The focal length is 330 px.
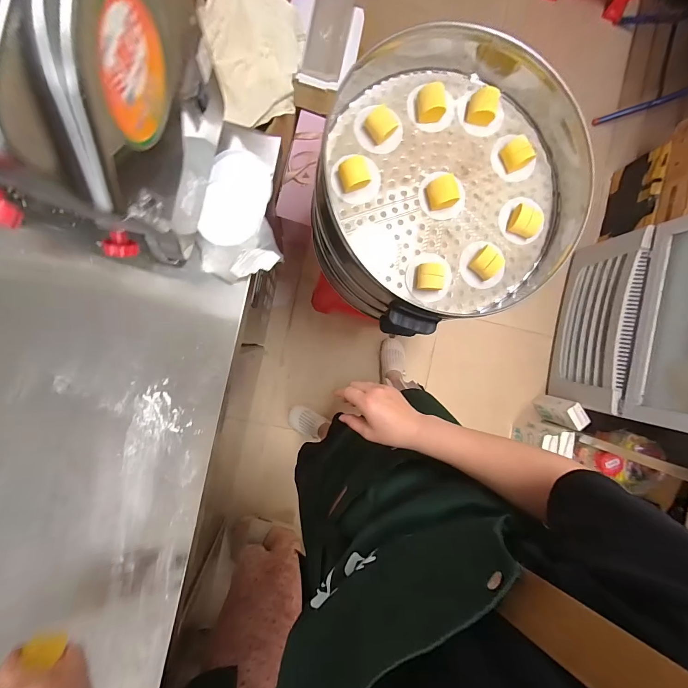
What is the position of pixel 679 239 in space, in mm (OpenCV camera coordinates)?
(1118, -346, 1103)

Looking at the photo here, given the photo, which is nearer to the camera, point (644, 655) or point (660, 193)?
point (644, 655)

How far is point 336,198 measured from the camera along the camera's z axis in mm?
651

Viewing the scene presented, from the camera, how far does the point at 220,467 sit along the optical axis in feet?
3.576

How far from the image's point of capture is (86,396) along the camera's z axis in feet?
1.680

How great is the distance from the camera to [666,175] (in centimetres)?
122.4

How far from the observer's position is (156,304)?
1.738 ft

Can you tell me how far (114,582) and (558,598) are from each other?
62.6 cm

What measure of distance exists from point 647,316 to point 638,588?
1.269 metres

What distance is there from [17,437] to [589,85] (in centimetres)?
231.6

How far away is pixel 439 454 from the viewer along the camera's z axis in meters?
0.418

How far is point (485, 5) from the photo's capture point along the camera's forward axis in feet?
4.546

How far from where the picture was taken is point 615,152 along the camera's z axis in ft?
4.918

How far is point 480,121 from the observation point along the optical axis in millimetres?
662

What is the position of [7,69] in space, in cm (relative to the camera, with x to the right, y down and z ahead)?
(-18.6, -15.1, 18.3)

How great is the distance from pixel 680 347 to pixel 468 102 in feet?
3.605

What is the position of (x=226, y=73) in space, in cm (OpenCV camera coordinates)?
(-24.8, -57.1, 70.1)

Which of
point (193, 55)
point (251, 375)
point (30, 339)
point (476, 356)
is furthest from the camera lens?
point (476, 356)

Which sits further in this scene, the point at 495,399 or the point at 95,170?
the point at 495,399

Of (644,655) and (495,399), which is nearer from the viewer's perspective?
(644,655)

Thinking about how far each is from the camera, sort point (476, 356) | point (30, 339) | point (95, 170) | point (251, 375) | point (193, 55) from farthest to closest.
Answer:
point (476, 356), point (251, 375), point (30, 339), point (193, 55), point (95, 170)

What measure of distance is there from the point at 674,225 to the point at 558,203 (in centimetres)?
81.8

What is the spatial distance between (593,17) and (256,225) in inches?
74.96
